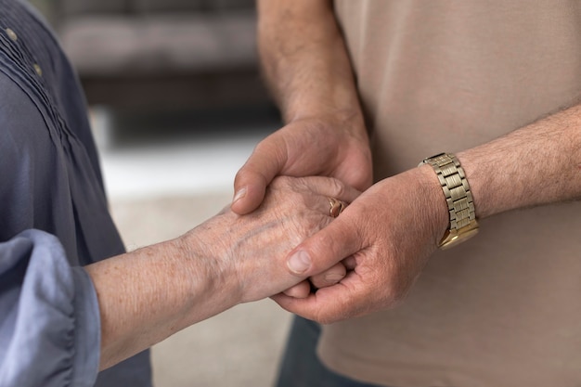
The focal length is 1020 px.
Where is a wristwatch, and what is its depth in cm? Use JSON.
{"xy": [455, 199], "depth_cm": 72.0}
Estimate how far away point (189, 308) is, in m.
0.665
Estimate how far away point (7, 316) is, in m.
0.576
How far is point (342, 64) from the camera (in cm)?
86.6
